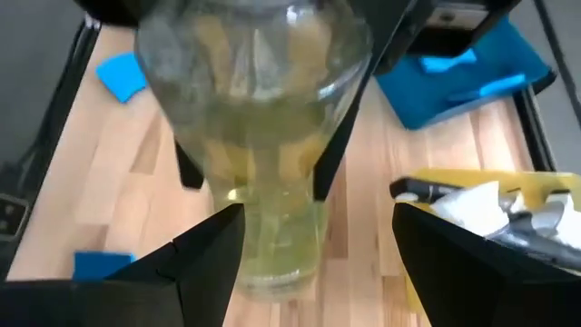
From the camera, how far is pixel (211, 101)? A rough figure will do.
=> 0.07 m.
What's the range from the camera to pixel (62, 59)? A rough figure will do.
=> 0.45 m.
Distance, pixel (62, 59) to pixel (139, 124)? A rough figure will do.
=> 0.17 m.
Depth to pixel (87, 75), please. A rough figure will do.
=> 0.44 m.
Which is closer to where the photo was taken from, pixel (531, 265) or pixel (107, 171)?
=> Pixel (531, 265).
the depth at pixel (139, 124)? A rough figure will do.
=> 0.43 m.
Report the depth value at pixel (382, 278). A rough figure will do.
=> 0.39 m.
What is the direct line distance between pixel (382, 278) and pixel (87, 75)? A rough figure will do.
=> 0.52 m.
